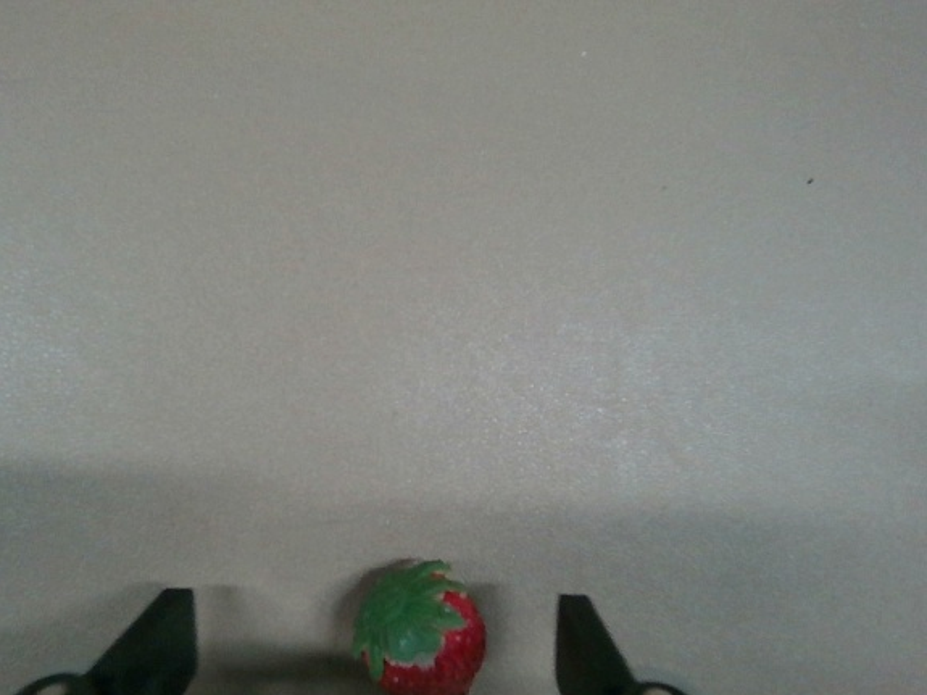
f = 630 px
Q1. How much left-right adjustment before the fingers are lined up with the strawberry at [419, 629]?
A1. From here, 1.1 centimeters right.

